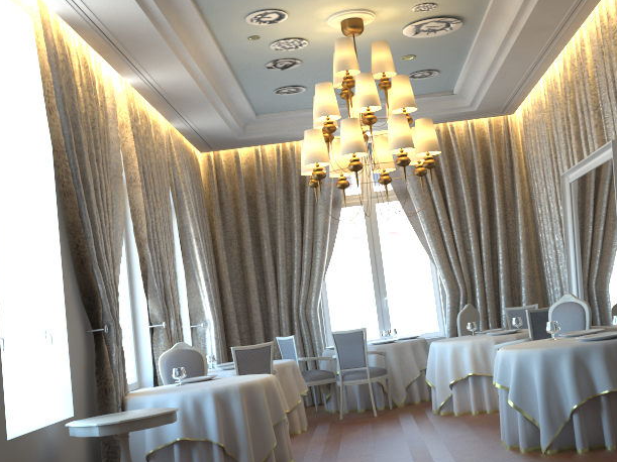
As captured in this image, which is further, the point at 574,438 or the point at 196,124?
the point at 196,124

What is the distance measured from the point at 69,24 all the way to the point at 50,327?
2.58m

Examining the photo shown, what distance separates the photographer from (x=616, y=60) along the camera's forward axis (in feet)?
28.7

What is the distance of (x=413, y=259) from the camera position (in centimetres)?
2060

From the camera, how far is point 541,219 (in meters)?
13.2

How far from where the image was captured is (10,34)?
7786 mm

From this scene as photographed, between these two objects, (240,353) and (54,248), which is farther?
(240,353)

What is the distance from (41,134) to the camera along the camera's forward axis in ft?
25.2

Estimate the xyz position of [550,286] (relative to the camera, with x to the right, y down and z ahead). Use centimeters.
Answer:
(358, 83, 1309)

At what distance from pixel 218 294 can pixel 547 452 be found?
23.9 feet

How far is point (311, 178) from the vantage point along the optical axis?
9.16 metres

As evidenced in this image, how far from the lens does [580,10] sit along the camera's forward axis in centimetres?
888

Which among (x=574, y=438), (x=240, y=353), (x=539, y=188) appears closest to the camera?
(x=574, y=438)

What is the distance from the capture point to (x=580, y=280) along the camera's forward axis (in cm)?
1018

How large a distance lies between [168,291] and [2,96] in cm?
345

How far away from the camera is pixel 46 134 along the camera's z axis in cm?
769

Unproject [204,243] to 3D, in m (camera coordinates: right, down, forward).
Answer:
(-1.49, 0.18, 13.02)

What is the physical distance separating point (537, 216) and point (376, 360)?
353 centimetres

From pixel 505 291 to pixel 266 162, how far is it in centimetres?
423

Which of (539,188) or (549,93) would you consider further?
(539,188)

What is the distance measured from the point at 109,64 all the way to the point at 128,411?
3593 millimetres

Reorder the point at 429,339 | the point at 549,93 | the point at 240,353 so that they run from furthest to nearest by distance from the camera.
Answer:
1. the point at 429,339
2. the point at 549,93
3. the point at 240,353

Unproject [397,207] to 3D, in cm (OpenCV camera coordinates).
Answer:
(207, -55, 2073)
